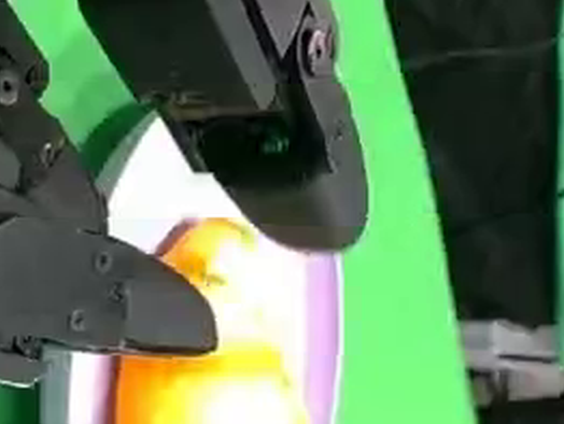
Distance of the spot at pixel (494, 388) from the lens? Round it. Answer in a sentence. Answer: The spot at pixel (494, 388) is at a depth of 355 centimeters.
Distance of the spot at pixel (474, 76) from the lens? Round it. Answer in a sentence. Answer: The spot at pixel (474, 76) is at a depth of 92 centimeters.
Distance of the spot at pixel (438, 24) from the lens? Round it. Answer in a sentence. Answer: The spot at pixel (438, 24) is at a depth of 90 centimeters.
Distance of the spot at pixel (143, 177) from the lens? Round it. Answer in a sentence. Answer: The spot at pixel (143, 177) is at a depth of 28 centimeters.
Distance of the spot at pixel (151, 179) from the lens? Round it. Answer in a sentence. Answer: The spot at pixel (151, 179) is at a depth of 28 centimeters.
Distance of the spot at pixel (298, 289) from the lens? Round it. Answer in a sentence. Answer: The spot at pixel (298, 289) is at a depth of 38 centimeters.
